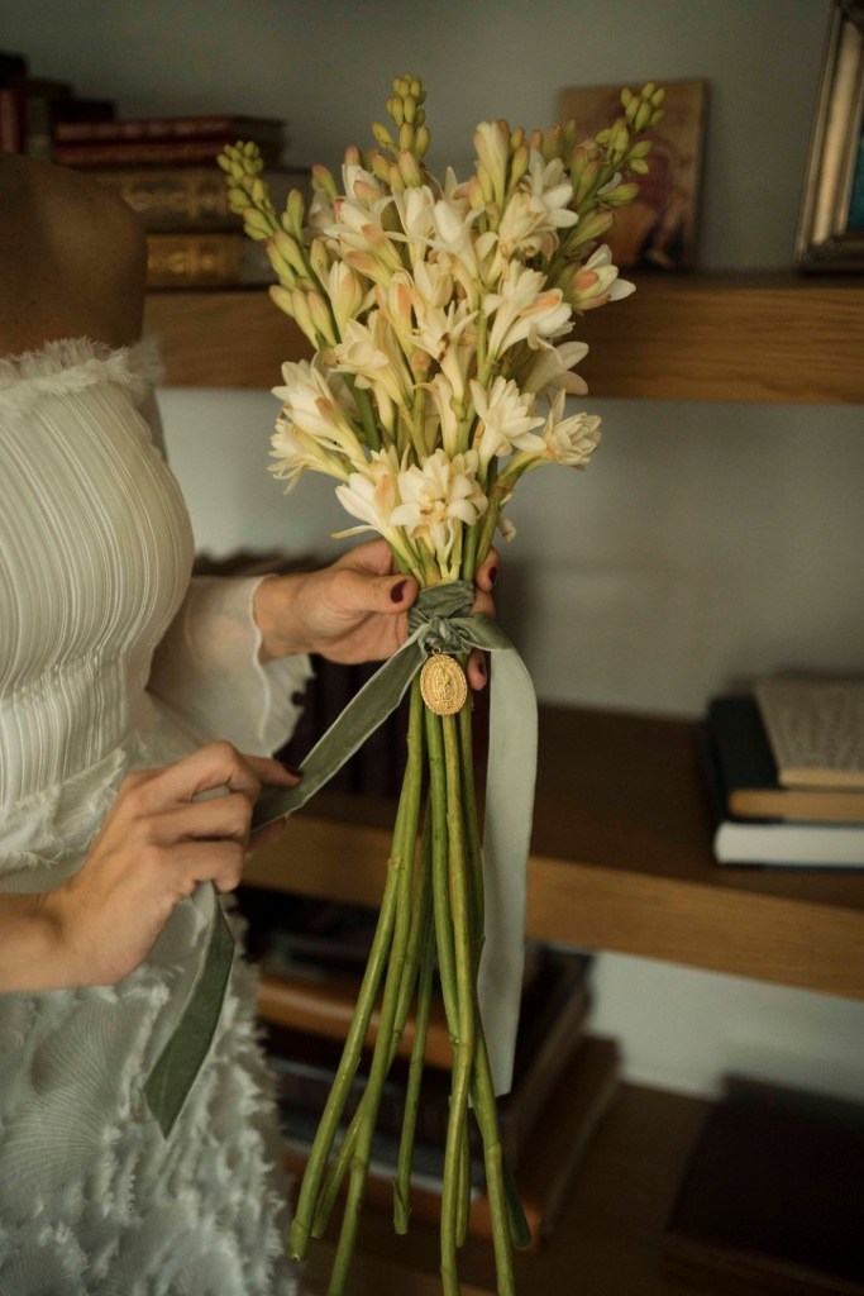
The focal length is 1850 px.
Can you estimate how far the green flower stem at 359,1016 is from the stack of books at 526,1114? Use cm. Answer in JSON.
Answer: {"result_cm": 59}
length the hardcover book at 171,128 please
Use cm. Answer in JSON.
Answer: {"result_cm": 18}
How long is the red book at 153,153 at its longest point? Use cm. Answer in JSON.
Answer: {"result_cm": 18}
